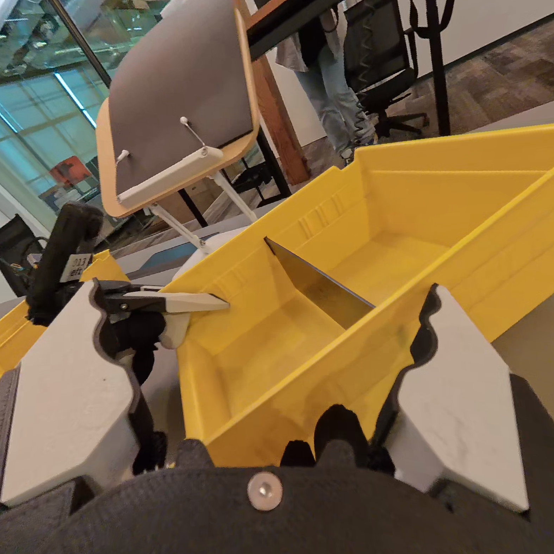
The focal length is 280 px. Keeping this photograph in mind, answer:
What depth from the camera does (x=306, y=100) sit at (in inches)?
144.86

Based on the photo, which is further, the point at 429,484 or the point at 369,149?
the point at 369,149

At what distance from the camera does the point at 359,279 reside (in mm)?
306

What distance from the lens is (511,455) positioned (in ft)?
0.19

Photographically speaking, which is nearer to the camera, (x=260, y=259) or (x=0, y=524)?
(x=0, y=524)

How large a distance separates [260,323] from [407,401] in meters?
0.27

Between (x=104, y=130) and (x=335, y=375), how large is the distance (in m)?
0.63

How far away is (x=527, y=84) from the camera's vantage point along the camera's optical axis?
2.31 m

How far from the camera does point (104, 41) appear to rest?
3.90 metres

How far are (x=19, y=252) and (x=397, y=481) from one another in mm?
2114

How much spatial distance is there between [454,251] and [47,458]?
0.16 metres

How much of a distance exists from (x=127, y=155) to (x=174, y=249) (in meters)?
0.28

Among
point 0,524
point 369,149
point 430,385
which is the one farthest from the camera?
point 369,149

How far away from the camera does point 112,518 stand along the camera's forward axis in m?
0.04

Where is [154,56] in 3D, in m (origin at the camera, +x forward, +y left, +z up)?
(0.509, 0.212, 0.376)

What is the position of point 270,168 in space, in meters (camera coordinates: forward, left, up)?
(2.101, 0.057, 0.767)

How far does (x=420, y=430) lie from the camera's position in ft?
0.20

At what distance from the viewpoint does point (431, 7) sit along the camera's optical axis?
1.43 meters

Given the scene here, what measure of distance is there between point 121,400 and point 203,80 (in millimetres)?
498

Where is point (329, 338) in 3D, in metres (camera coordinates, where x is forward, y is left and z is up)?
(0.264, -0.048, -0.059)

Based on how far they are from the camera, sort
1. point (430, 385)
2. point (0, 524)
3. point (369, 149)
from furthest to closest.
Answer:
point (369, 149) > point (430, 385) > point (0, 524)

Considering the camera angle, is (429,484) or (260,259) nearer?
(429,484)

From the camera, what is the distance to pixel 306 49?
2.02 meters
